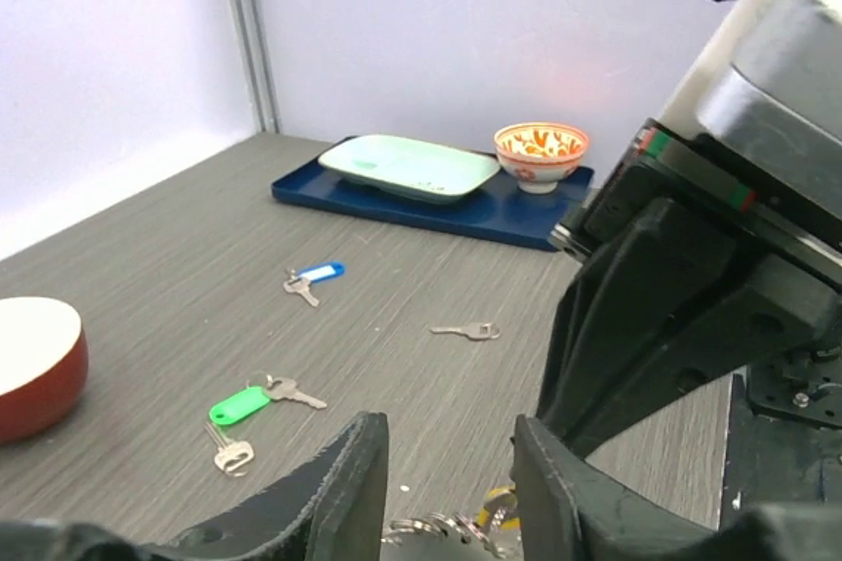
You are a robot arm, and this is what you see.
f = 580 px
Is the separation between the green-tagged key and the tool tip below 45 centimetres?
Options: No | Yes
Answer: Yes
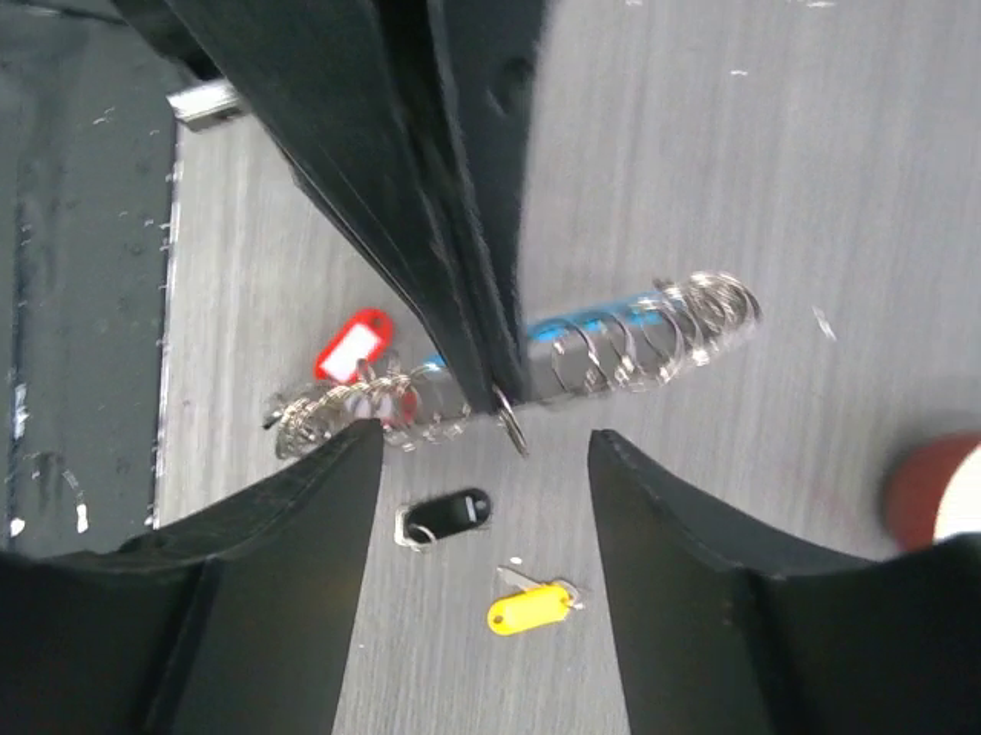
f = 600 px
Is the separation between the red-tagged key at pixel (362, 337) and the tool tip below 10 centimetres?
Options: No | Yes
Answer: No
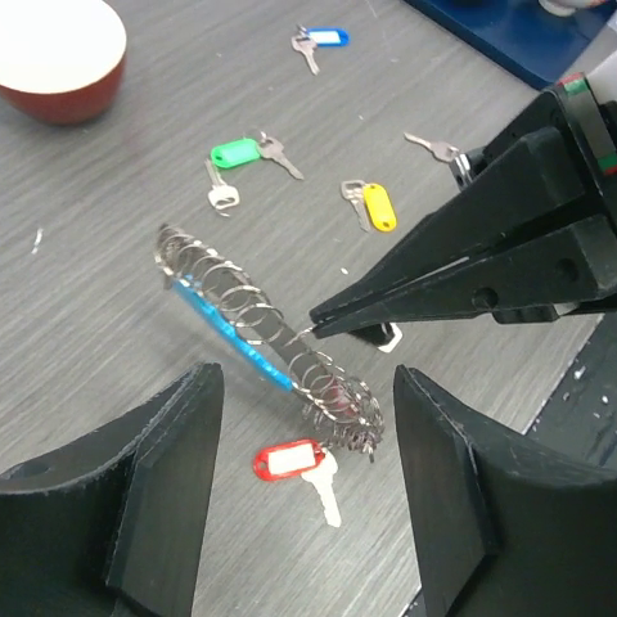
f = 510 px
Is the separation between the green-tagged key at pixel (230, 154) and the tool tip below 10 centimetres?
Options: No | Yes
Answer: No
